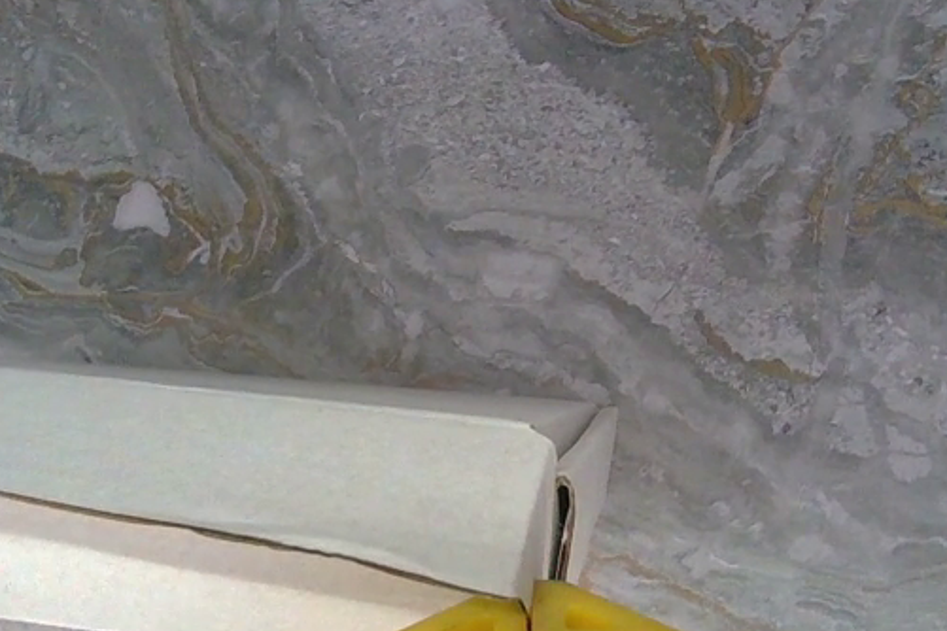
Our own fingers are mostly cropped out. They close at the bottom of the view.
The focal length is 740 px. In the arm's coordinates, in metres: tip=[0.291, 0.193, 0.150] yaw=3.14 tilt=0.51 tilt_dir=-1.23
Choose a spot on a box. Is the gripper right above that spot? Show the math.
Box: at (250, 514)
Spot straight below the gripper: (609, 475)
Offset right in the image ~ -0.039 m
Offset up in the image ~ 0.014 m, after correcting for the viewing angle (in raw pixels, the point is below the landing spot)
Image right, in the arm's axes = (cos(yaw), sin(yaw)) = (cos(3.14), sin(3.14)) = (-1.000, 0.002)
Image up, in the arm's axes = (-sin(yaw), cos(yaw)) = (-0.002, -1.000)
Move = offset right * image right + offset up * image up = -0.039 * (-1.000, 0.002) + 0.014 * (-0.002, -1.000) = (0.039, -0.014) m
Goal = tip + move = (0.291, 0.193) + (0.039, -0.014) = (0.330, 0.179) m
Distance to move = sqrt(0.039**2 + (-0.014)**2) = 0.041 m
Lined up (within 0.02 m)? 0.041 >= 0.02, so no
